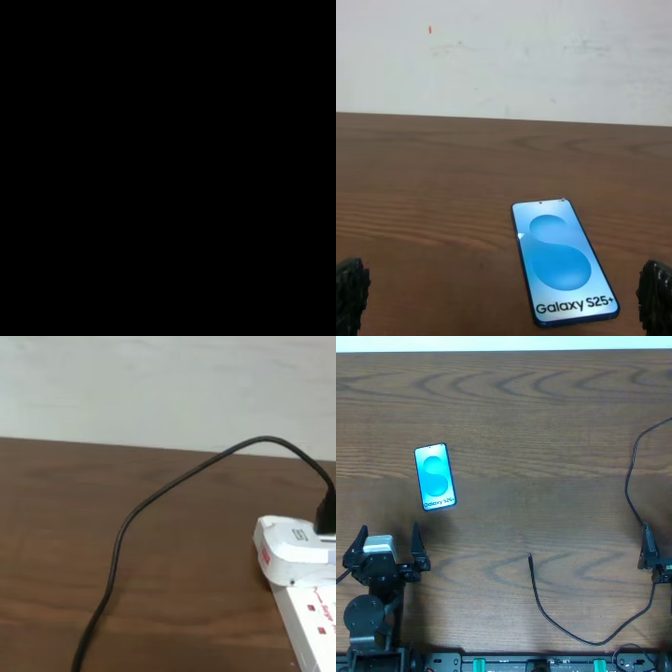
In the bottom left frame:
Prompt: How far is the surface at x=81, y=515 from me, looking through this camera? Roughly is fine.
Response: 18 inches.

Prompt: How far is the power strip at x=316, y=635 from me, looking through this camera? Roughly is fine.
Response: 12 inches.

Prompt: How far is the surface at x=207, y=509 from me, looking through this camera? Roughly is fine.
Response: 19 inches.

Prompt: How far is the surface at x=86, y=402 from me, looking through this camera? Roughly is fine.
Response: 23 inches.

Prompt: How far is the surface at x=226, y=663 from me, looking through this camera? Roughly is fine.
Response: 12 inches.

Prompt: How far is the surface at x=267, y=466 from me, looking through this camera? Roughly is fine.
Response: 23 inches.

